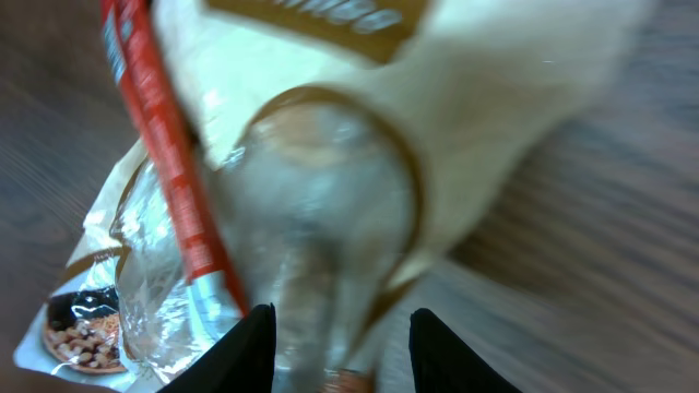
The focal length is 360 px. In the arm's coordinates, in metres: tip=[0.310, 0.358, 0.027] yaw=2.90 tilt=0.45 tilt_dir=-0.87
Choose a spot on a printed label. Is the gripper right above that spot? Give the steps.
Printed label: pixel (365, 25)
Going straight down, the gripper lands at: (363, 301)
Error right in the picture ≈ 0.000 m
Error up in the picture ≈ 0.078 m
Picture right, in the arm's axes = (cos(yaw), sin(yaw)) = (cos(2.90), sin(2.90)) = (-0.971, 0.239)
Picture up, in the arm's axes = (-sin(yaw), cos(yaw)) = (-0.239, -0.971)
Move = error right × picture right + error up × picture up = 0.000 × (-0.971, 0.239) + 0.078 × (-0.239, -0.971) = (-0.019, -0.076) m
Goal = tip + move = (0.310, 0.358) + (-0.019, -0.076) = (0.291, 0.282) m
Length of the move = √((-0.019)² + (-0.076)²) = 0.078 m
Lined up (within 0.02 m)? 0.078 ≥ 0.02, so no
